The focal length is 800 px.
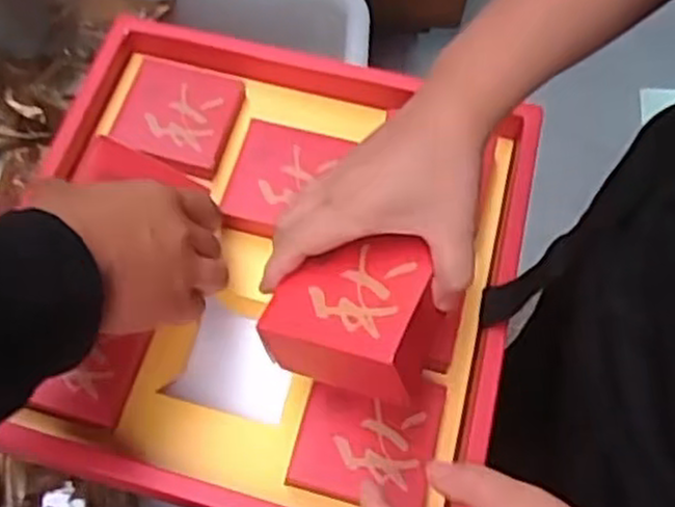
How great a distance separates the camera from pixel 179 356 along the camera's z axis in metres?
0.544

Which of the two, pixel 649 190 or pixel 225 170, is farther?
pixel 225 170

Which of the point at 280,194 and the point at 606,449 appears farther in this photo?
the point at 280,194

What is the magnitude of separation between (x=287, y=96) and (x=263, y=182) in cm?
10.8

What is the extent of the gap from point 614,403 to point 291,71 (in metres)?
0.366

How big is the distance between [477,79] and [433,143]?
0.130 ft

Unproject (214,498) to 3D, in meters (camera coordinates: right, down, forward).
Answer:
(-0.074, 0.147, 0.478)

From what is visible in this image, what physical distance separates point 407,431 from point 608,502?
13.5cm

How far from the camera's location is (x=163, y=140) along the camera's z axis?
0.595 metres

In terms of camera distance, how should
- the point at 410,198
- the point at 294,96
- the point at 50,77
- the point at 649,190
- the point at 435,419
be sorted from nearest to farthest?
the point at 649,190 < the point at 410,198 < the point at 435,419 < the point at 294,96 < the point at 50,77

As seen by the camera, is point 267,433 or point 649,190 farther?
point 267,433

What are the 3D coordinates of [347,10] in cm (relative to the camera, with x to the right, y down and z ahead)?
(0.9, -23.0, 75.9)

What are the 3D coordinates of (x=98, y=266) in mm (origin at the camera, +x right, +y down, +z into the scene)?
(-124, 7, 409)

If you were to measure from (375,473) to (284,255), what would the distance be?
15.0cm

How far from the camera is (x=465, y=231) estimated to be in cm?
43.2

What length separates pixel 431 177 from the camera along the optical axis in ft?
1.403

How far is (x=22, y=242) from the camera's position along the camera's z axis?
37.1 centimetres

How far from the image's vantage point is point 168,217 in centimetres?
44.6

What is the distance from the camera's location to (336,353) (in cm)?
43.3

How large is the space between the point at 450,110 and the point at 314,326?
137 millimetres

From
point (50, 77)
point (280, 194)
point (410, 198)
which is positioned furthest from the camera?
point (50, 77)

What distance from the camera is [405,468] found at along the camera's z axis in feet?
1.645

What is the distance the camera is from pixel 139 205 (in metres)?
0.441
